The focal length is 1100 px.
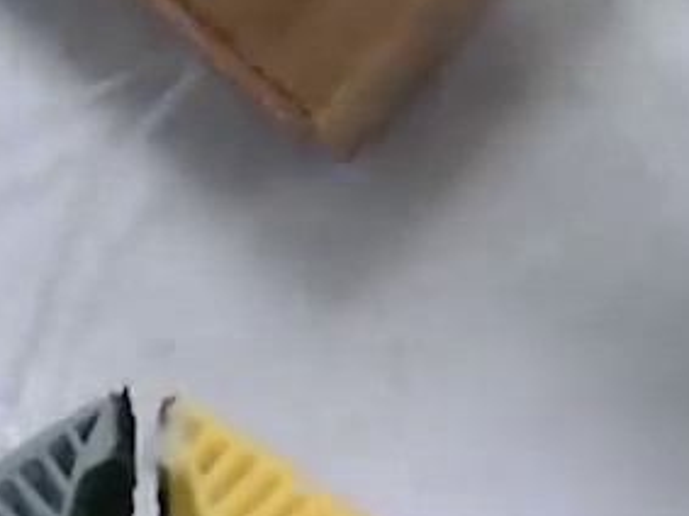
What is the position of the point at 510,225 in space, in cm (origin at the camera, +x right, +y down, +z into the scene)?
(4.0, -0.8, 27.4)

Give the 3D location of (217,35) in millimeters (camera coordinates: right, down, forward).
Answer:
(-32, -57, 281)

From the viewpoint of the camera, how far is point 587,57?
271mm

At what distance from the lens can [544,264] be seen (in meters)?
0.273

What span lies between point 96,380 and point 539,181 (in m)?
0.126

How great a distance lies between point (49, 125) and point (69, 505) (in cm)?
20.0

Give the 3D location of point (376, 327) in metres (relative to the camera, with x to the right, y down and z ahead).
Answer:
(0.008, 0.018, 0.281)

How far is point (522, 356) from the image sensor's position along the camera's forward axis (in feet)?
0.899

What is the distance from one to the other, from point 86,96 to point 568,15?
12.5 cm

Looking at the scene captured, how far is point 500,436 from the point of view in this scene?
10.81 inches

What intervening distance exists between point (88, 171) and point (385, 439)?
4.18 inches

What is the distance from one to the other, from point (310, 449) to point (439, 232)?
0.211 feet

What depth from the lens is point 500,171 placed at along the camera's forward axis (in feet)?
0.900

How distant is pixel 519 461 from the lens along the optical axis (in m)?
0.274

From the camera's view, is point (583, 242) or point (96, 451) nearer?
point (96, 451)

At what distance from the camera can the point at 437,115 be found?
277mm

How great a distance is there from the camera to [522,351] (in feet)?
0.899

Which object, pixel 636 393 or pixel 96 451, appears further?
pixel 636 393

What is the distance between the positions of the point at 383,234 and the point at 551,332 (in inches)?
1.85

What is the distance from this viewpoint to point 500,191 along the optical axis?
274mm
